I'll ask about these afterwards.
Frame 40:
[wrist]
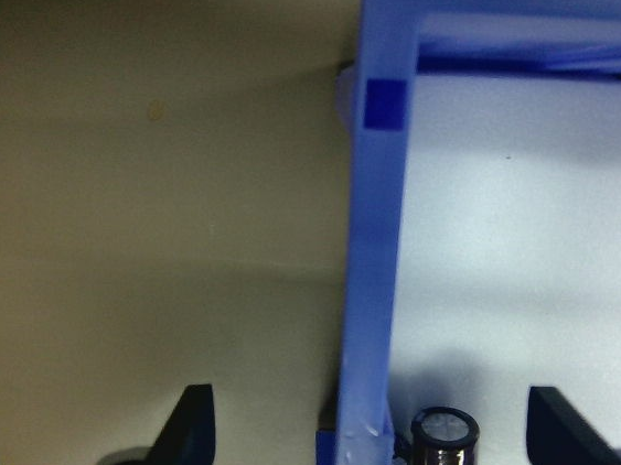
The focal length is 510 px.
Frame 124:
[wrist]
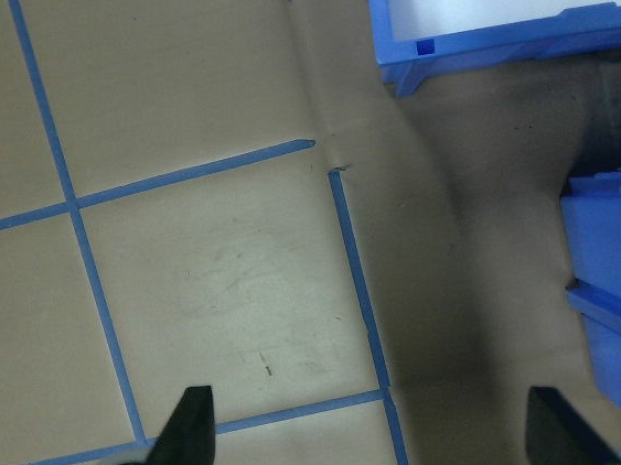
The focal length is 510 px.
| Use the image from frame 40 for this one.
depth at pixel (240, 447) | 28 cm |
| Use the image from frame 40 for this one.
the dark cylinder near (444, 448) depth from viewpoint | 22 cm |
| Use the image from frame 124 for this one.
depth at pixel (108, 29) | 46 cm |
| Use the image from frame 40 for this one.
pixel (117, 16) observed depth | 23 cm |
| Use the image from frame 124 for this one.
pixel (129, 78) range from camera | 46 cm |
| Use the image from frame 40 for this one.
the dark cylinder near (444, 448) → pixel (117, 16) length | 24 cm |
